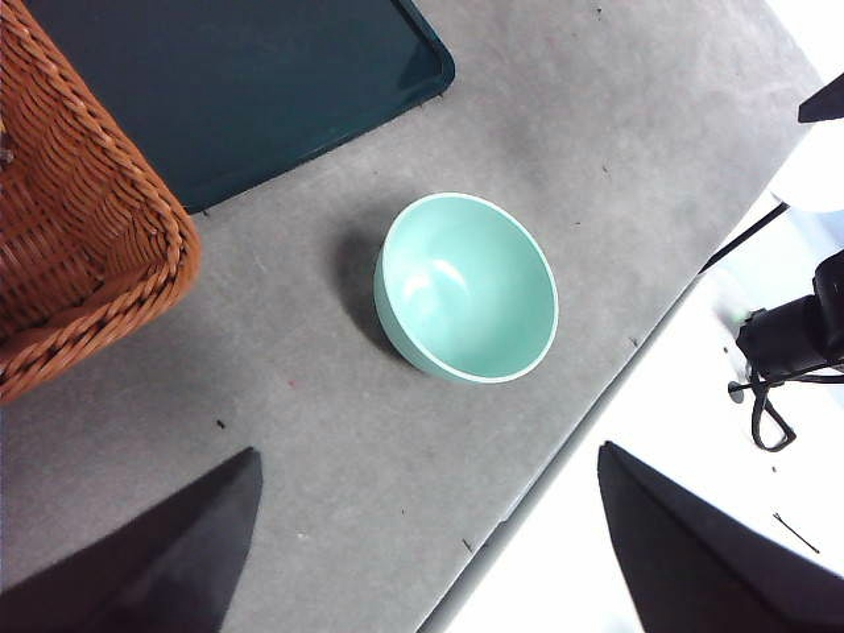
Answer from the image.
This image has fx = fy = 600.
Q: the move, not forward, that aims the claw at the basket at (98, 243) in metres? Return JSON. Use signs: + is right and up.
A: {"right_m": -0.165, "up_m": 0.001}
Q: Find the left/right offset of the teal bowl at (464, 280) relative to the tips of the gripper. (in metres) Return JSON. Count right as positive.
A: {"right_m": 0.022}
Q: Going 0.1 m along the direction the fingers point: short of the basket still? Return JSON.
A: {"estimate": true}
